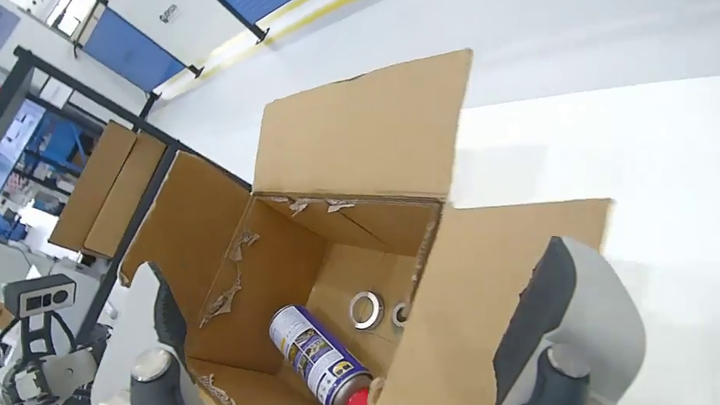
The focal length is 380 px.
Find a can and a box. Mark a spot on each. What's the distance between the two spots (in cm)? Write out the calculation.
Can: at (333, 376), depth ≈ 40.9 cm
Box: at (347, 210), depth ≈ 40.0 cm
Offset in the image plane ≈ 17.9 cm
Depth offset = 40.9 - 40.0 = 0.9 cm
Distance = √(offset in the image plane² + depth offset²) = √(17.9² + 0.9²) = 17.9 cm
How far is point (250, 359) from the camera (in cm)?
51.4
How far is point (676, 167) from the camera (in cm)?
34.1
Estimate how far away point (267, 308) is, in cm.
52.5
